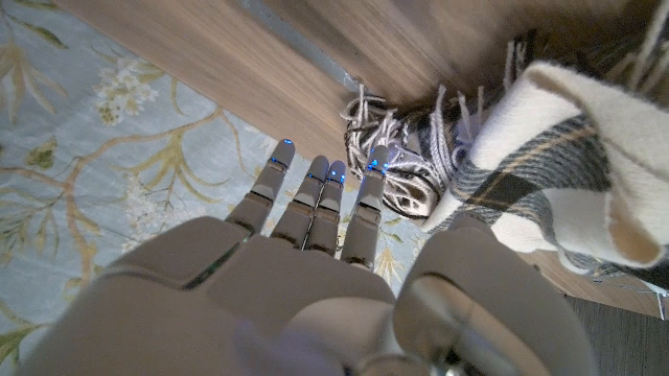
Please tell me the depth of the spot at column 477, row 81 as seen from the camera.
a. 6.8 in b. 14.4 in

a

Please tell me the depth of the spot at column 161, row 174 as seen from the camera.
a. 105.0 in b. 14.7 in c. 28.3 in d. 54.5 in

b

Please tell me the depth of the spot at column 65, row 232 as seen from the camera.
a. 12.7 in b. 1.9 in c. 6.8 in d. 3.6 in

a

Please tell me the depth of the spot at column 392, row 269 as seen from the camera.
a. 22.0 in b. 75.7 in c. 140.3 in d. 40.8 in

a

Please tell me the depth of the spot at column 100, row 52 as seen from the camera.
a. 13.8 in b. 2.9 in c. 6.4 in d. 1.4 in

a

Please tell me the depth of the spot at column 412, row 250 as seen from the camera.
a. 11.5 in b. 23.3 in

b

